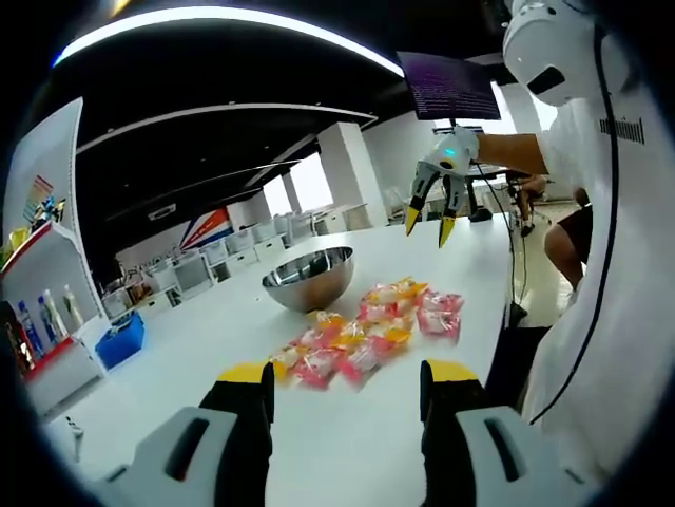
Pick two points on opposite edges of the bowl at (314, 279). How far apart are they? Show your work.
Real size ~ 15.7 cm
Edges: (273, 297), (353, 267)
Size in pixels = sqrt((353 - 273)**2 + (297 - 267)**2) = 85 px
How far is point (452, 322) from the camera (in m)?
0.252
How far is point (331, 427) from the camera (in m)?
0.172
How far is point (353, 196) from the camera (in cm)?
440.4
